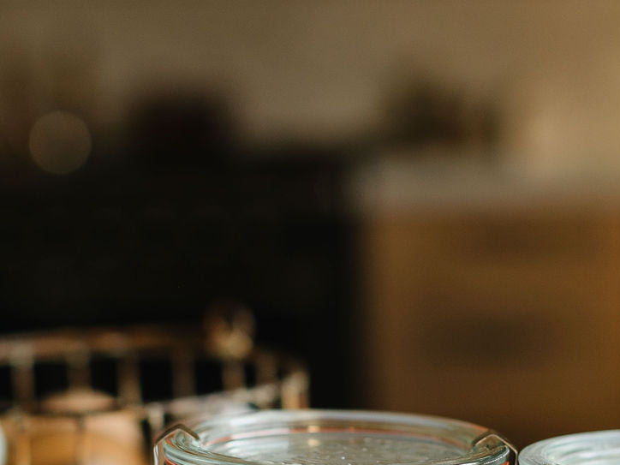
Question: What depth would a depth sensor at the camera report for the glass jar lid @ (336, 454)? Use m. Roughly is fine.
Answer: 0.63 metres

